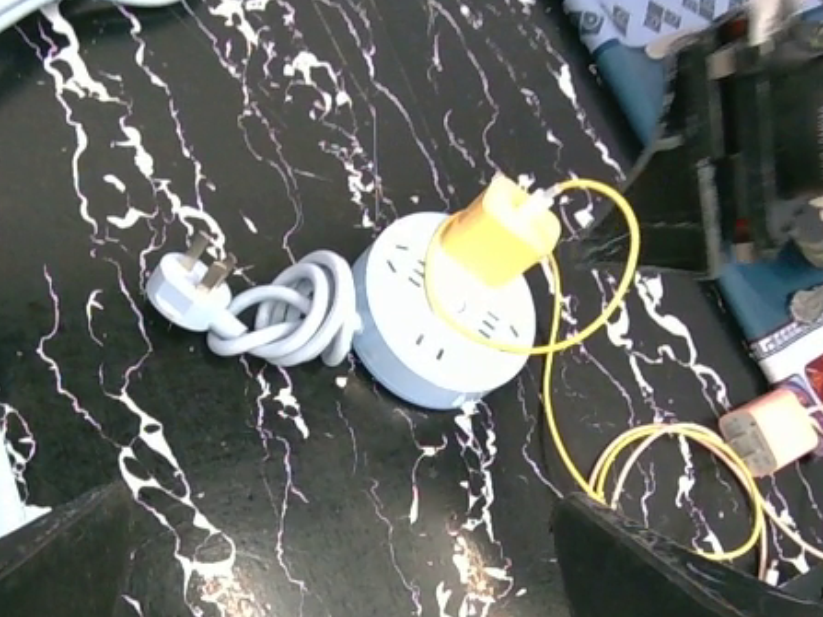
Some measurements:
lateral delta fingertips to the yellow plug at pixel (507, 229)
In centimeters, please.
7.2 to the right

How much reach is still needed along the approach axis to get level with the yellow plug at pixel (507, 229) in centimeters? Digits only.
20.5

